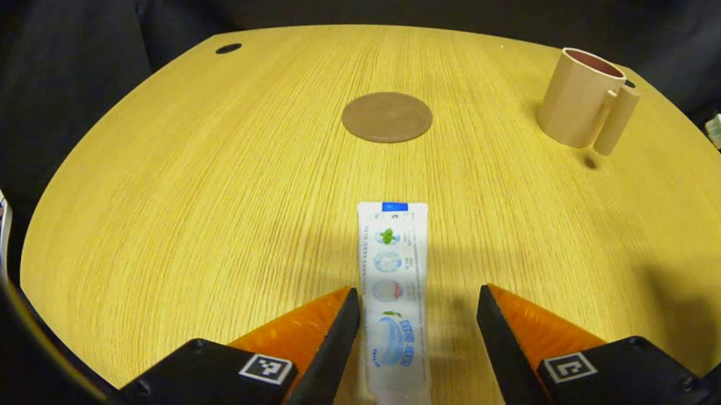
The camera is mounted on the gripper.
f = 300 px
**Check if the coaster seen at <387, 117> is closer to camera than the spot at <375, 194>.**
No.

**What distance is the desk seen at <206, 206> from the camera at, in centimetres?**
22 cm or so.

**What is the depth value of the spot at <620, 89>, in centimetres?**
The spot at <620, 89> sits about 17 cm away.

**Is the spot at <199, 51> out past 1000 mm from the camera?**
No.

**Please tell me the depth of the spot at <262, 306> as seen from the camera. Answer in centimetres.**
Looks like 17 cm.

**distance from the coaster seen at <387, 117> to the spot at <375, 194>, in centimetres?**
Looks like 11 cm.

